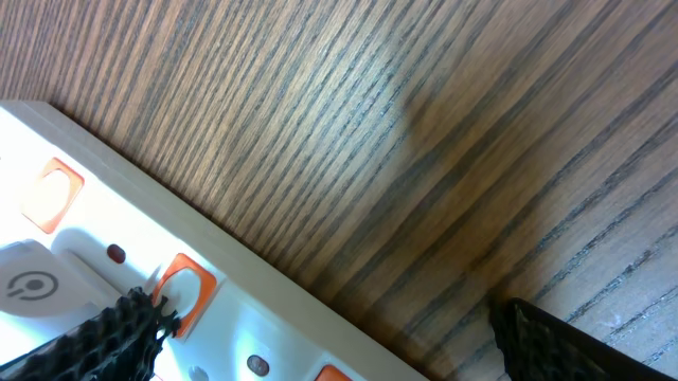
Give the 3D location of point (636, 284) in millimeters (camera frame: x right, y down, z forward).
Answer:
(77, 24, 87)

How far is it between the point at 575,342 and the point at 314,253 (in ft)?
0.23

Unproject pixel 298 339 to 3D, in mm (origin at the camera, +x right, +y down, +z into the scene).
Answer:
(-11, 43, 98)

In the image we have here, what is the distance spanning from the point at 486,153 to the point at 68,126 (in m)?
0.14

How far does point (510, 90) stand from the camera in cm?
8.7

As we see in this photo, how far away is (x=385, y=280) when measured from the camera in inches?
4.23

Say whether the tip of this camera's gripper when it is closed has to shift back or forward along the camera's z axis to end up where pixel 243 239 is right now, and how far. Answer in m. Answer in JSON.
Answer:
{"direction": "forward", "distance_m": 0.025}

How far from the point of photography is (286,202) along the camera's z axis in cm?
11.2

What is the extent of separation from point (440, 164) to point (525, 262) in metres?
0.04

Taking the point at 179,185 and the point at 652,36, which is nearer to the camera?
the point at 652,36

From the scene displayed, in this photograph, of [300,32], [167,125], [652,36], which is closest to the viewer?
[652,36]

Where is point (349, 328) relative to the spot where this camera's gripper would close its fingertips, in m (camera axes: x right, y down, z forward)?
(0.004, 0.009, 0.014)

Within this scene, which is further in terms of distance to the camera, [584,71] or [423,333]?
[423,333]

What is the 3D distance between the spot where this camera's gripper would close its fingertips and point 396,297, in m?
0.02

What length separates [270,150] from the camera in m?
0.11

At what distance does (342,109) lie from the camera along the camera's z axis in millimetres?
100

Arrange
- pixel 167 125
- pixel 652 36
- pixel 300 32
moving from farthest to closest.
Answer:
pixel 167 125
pixel 300 32
pixel 652 36

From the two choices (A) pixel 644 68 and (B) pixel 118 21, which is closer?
(A) pixel 644 68

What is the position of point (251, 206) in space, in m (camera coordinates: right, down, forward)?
(-0.028, 0.006, 0.116)

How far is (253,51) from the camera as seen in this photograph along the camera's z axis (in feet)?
0.34

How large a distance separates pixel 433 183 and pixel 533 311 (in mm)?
40

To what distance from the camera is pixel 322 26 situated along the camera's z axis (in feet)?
0.32

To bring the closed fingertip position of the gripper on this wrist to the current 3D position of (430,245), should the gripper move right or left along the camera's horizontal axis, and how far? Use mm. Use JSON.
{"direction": "right", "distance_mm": 28}

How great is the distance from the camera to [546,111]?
0.09 metres

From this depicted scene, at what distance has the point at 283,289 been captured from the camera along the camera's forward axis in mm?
109

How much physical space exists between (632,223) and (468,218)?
0.04 m
